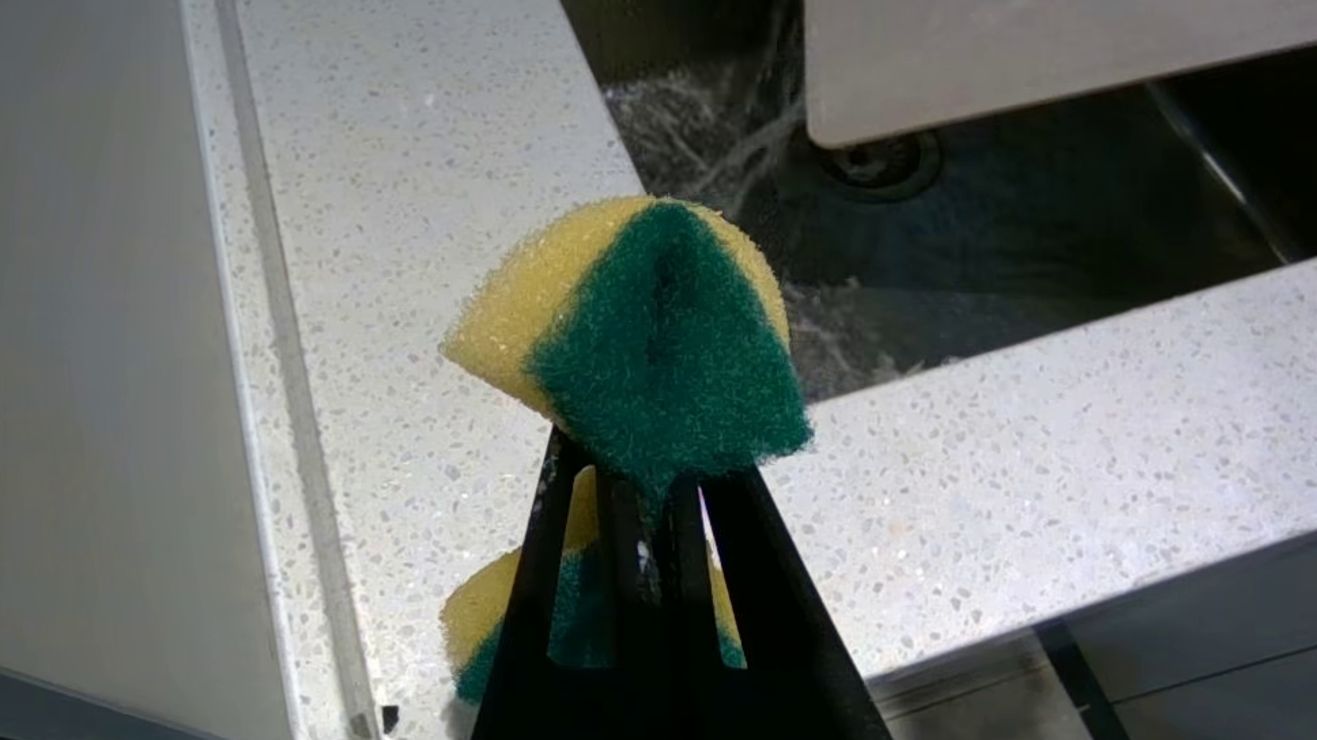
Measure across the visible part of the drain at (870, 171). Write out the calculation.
Real size ≈ 8.8 cm
Edge pixels: (831, 177), (940, 162)
Apparent size = √((940 - 831)² + (177 - 162)²) = 110 px
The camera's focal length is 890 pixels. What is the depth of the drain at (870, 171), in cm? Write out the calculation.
Distance from the camera = focal length × real size / apparent size = 890 × 8.8 / 110 = 71.2 cm
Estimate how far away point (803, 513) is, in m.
0.308
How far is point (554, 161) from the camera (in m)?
0.397
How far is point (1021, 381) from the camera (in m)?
0.330
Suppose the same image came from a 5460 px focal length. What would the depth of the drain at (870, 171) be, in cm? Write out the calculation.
Distance from the camera = focal length × real size / apparent size = 5460 × 8.8 / 110 = 436.8 cm
